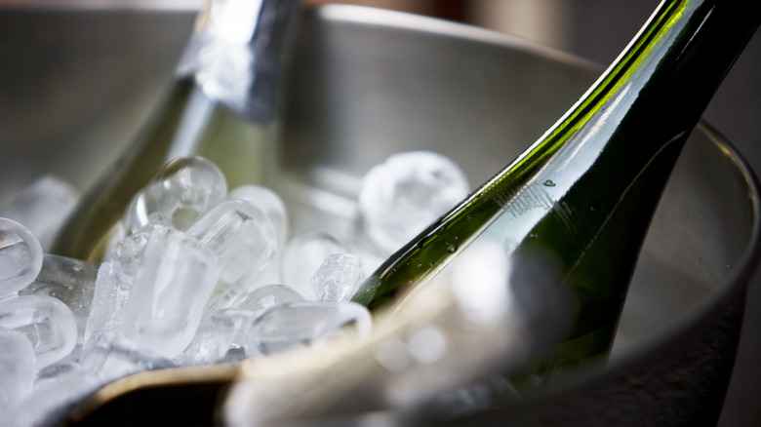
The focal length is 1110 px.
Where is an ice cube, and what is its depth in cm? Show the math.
Position in the image: (170, 291)
Edge pixels: (151, 350), (188, 235)
Apparent span = √((188 − 151)² + (350 − 235)²) = 121 px
Real span ≈ 3.2 cm
Distance = focal length × real span / apparent span = 1110 × 3.2 / 121 = 29.4 cm
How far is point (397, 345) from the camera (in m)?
0.26
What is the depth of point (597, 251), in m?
0.35
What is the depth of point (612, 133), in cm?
34.1
